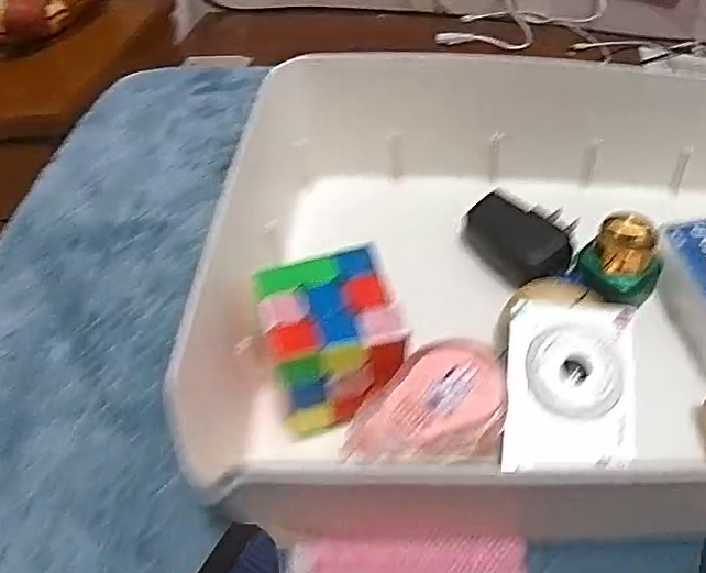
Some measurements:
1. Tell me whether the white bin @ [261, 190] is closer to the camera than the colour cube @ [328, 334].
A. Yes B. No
B.
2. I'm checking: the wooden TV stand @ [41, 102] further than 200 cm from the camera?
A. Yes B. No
B.
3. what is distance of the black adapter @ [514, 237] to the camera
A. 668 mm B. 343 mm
B.
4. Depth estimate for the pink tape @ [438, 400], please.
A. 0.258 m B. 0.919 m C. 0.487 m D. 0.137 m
A.
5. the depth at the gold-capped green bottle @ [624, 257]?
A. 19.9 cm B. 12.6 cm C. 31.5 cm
C.
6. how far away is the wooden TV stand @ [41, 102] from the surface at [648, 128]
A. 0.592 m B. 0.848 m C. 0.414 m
B.
